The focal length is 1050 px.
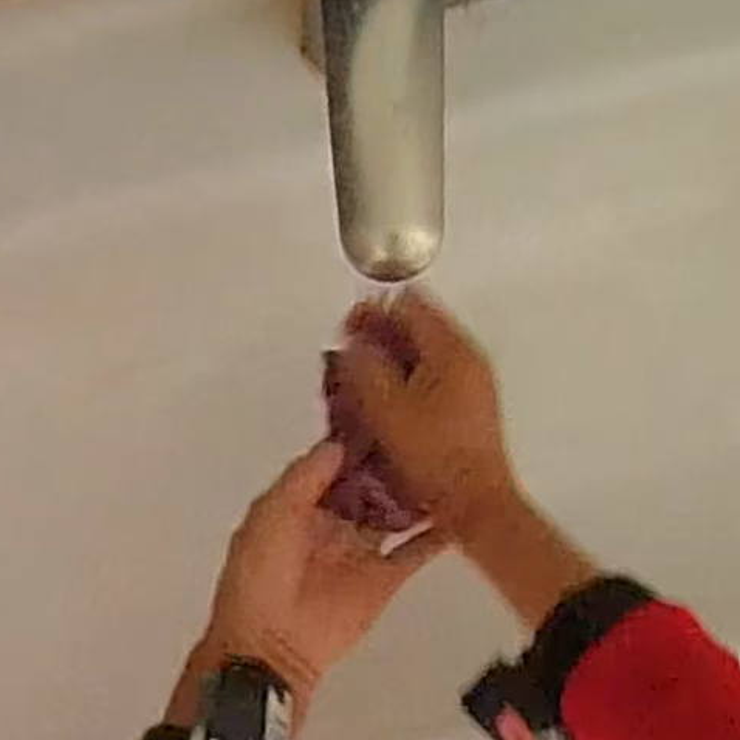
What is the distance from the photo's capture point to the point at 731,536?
24.60 inches

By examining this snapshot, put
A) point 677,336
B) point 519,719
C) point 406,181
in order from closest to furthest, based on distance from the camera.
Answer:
1. point 406,181
2. point 519,719
3. point 677,336

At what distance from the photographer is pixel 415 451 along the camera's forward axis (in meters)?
0.489

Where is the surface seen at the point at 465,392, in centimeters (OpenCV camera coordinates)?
(4.4, 1.1, 48.9)

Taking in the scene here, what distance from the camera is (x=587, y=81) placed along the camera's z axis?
2.151 feet

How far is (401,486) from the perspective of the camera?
1.610 ft

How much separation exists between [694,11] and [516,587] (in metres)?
0.381

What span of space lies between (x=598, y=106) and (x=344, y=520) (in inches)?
12.69

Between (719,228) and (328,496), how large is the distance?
0.317 meters

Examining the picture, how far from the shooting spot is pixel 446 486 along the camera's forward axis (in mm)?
481

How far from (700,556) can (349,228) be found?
0.381 metres

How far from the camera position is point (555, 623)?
0.430 meters

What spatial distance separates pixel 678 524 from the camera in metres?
0.636

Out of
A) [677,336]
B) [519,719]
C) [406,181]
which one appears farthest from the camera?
[677,336]

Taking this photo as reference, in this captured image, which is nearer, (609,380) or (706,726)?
(706,726)

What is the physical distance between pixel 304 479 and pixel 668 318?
0.287 m

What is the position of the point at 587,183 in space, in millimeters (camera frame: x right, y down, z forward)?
(137, -117, 666)

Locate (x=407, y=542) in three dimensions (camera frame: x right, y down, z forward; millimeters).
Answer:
(18, 84, 508)

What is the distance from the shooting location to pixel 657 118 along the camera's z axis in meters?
0.655

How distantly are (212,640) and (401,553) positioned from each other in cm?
11.4

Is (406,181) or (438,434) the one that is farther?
(438,434)

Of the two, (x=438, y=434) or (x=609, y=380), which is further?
(x=609, y=380)

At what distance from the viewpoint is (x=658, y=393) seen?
657 millimetres
